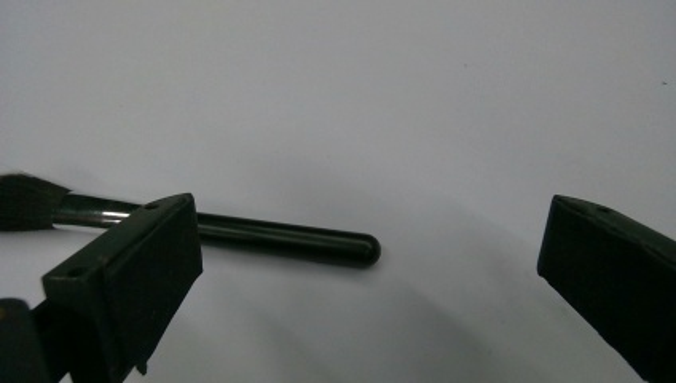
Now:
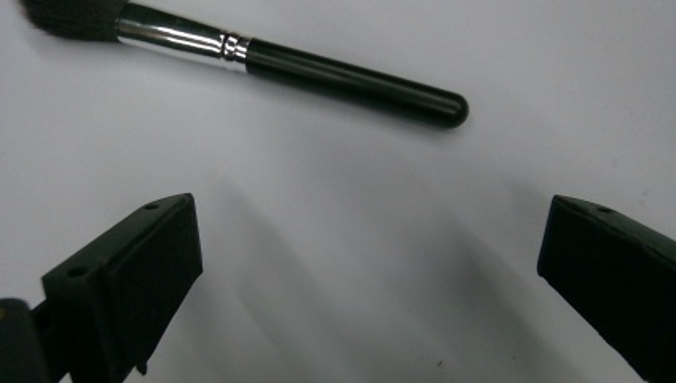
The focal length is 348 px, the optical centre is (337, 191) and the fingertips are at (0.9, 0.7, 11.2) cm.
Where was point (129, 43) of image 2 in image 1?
[63, 228]
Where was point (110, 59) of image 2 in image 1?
[46, 245]
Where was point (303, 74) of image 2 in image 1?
[226, 236]
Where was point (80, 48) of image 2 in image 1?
[17, 238]
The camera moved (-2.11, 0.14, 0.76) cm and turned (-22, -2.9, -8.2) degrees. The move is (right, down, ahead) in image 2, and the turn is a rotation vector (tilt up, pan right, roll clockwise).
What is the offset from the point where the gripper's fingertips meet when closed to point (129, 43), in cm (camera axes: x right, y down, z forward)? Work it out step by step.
Match in image 1: (63, 228)
Lens distortion: small
Corrected for the turn = (63, 228) rotated by (22, 2.9, 8.2) degrees = (84, 53)
Parallax in x = 84 - 129 = -45 px
Pixels from centre = 84 - 337 = -253 px
Depth = (focal length * move right - pixels from centre * move ahead) / parallax = (348 * (-2.11) - (-253) * 0.76) / (-45) = (-734.28 - (-192.28)) / (-45) = -542 / (-45) = 12.0 cm
Right of the camera = (x - centre x) * depth / focal length = (129 - 337) * 12.0 / 348 = -7.2 cm
Down from the camera = (y - centre y) * depth / focal length = (43 - 191) * 12.0 / 348 = -5.1 cm
From the fingertips = (right, down, depth) - fingertips = (-7.2, -5.1, 12.0) - (0.9, 0.7, 11.2) = (-8.1, -5.8, 0.8) cm
If I closed now, would that point be between the fingertips? no
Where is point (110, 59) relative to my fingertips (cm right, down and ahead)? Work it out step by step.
Match in image 1: (46, 245)
Lens distortion: small
Corrected for the turn = (46, 245) rotated by (22, 2.9, 8.2) degrees = (70, 69)
Parallax in x = 70 - 110 = -40 px
Pixels from centre = 70 - 337 = -267 px
Depth = (focal length * move right - pixels from centre * move ahead) / parallax = (348 * (-2.11) - (-267) * 0.76) / (-40) = (-734.28 - (-202.92)) / (-40) = -531.36 / (-40) = 13.3 cm
Right of the camera = (x - centre x) * depth / focal length = (110 - 337) * 13.3 / 348 = -8.7 cm
Down from the camera = (y - centre y) * depth / focal length = (59 - 191) * 13.3 / 348 = -5.0 cm
From the fingertips = (right, down, depth) - fingertips = (-8.7, -5.0, 13.3) - (0.9, 0.7, 11.2) = (-9.6, -5.7, 2.1) cm
If I closed now, would that point be between the fingertips? no
